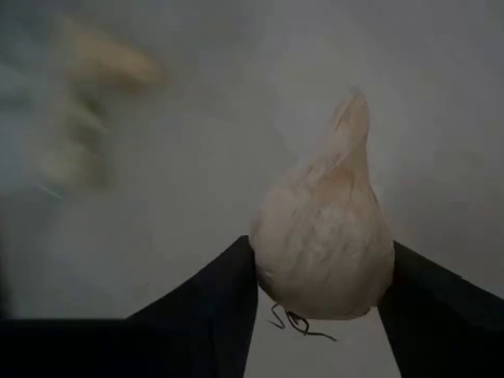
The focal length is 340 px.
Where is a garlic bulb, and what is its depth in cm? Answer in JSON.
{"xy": [320, 239], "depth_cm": 8.5}
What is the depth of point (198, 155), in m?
0.209
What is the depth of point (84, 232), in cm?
25.4
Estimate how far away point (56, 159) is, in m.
0.258
